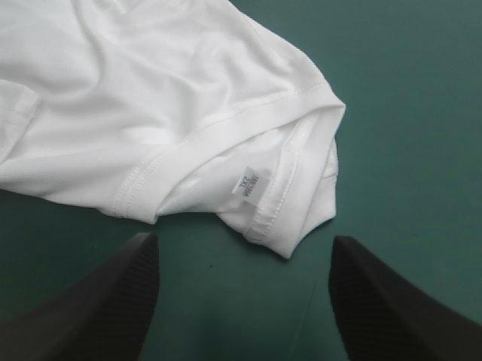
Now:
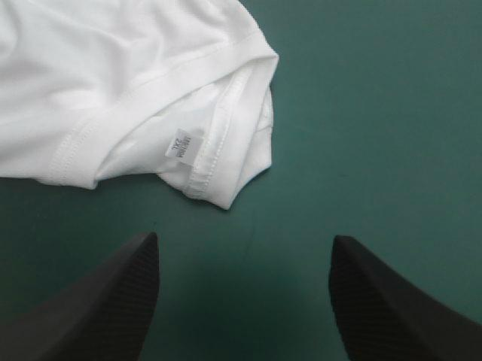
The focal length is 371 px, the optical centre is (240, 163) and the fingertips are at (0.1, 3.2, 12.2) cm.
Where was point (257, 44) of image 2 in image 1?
[323, 94]
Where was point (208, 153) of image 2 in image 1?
[274, 194]
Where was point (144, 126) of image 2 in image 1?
[209, 165]
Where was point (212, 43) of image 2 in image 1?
[277, 92]
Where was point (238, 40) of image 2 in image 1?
[304, 90]
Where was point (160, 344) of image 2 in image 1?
out of view
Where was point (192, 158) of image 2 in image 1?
[258, 199]
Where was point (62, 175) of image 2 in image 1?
[125, 207]
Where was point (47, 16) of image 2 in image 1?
[128, 58]
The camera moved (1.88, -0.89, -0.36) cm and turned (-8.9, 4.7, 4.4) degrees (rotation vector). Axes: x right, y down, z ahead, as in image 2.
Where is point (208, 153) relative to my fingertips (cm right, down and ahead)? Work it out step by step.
In image 1: (274, 194)
Lens distortion: small
Corrected for the turn = (274, 194) rotated by (8.9, -4.7, -4.4) degrees = (243, 135)
Disparity in x = 243 − 208 = 35 px
Pixels from centre = 243 − 240 = 3 px
Depth = (focal length × move right − pixels from centre × move ahead) / disparity = (371 × 1.88 − 3 × (-0.36)) / 35 = (697.48 − (-1.08)) / 35 = 698.56 / 35 = 20.0 cm
Right of the camera = (x − centre x) × depth / focal length = (208 − 240) × 20.0 / 371 = -1.7 cm
Down from the camera = (y − centre y) × depth / focal length = (153 − 163) × 20.0 / 371 = -0.5 cm
From the fingertips = (right, down, depth) − fingertips = (-1.7, -0.5, 20.0) − (0.1, 3.2, 12.2) = (-1.8, -3.7, 7.8) cm
Between the fingers? no
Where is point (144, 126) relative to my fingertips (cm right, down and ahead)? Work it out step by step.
In image 1: (209, 165)
Lens distortion: small
Corrected for the turn = (209, 165) rotated by (8.9, -4.7, -4.4) degrees = (176, 110)
Disparity in x = 176 − 144 = 32 px
Pixels from centre = 176 − 240 = -64 px
Depth = (focal length × move right − pixels from centre × move ahead) / disparity = (371 × 1.88 − (-64) × (-0.36)) / 32 = (697.48 − 23.04) / 32 = 674.44 / 32 = 21.1 cm
Right of the camera = (x − centre x) × depth / focal length = (144 − 240) × 21.1 / 371 = -5.5 cm
Down from the camera = (y − centre y) × depth / focal length = (126 − 163) × 21.1 / 371 = -2.1 cm
From the fingertips = (right, down, depth) − fingertips = (-5.5, -2.1, 21.1) − (0.1, 3.2, 12.2) = (-5.6, -5.3, 8.9) cm
Between the fingers? no
